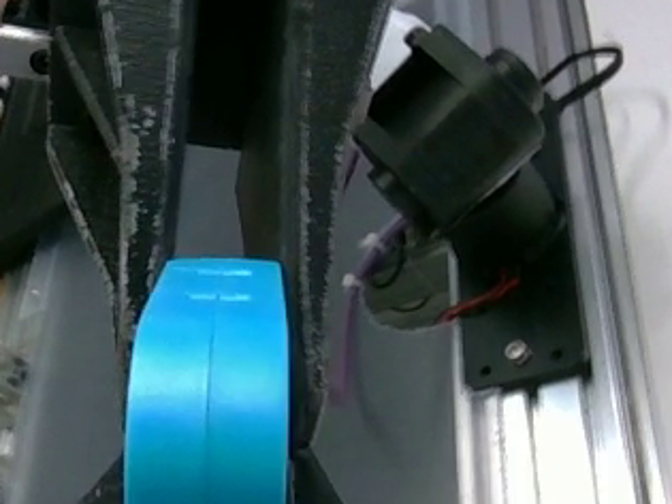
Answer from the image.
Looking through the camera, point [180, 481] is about 8.0 cm away.
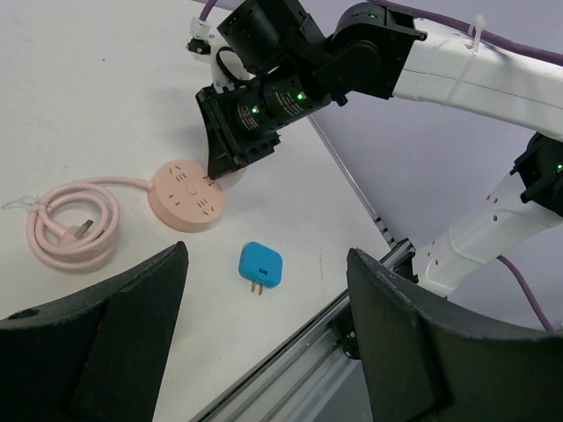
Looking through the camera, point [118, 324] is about 8.7 cm away.
